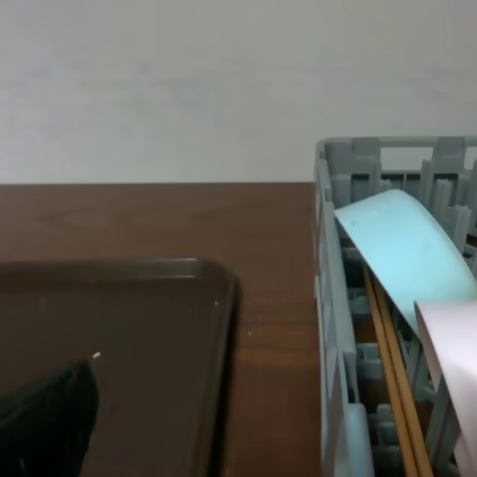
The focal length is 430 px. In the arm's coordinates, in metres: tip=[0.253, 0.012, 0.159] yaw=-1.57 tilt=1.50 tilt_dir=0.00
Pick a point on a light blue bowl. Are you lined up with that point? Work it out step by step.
Light blue bowl: at (414, 259)
Spot straight below the gripper: below the picture
Error right in the picture ≈ 0.064 m
Error up in the picture ≈ 0.144 m
Picture right, in the arm's axes = (cos(yaw), sin(yaw)) = (cos(-1.57), sin(-1.57)) = (0.001, -1.000)
Picture up, in the arm's axes = (-sin(yaw), cos(yaw)) = (1.000, 0.001)
Move = error right × picture right + error up × picture up = 0.064 × (0.001, -1.000) + 0.144 × (1.000, 0.001) = (0.144, -0.064) m
Target = tip + move = (0.253, 0.012) + (0.144, -0.064) = (0.397, -0.052) m
Length of the move = √(0.144² + (-0.064)²) = 0.158 m
Lined up (within 0.02 m)? 0.158 ≥ 0.02, so no
